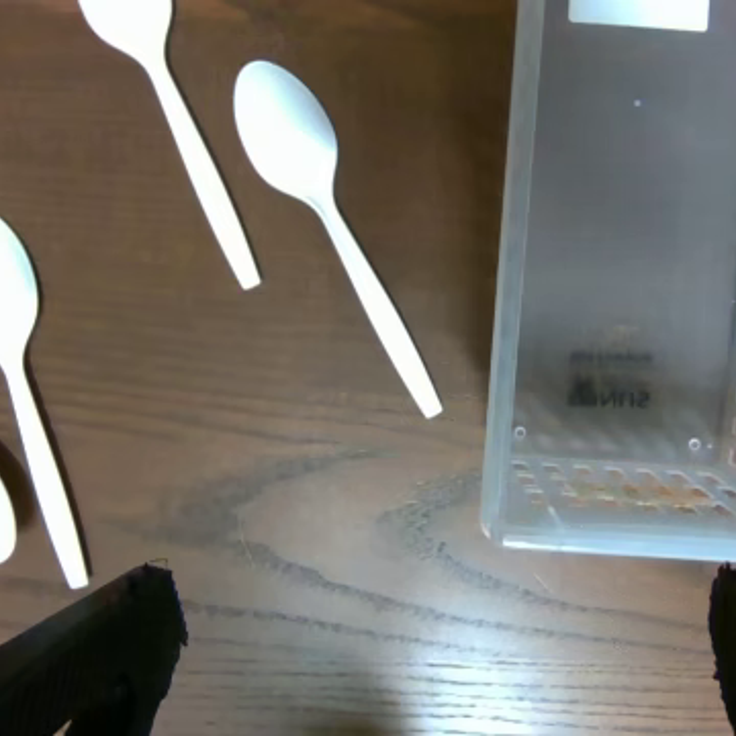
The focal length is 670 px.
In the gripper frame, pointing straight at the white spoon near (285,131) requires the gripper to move up.
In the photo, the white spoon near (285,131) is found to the left of the gripper.
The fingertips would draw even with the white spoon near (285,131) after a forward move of 22.5 centimetres.
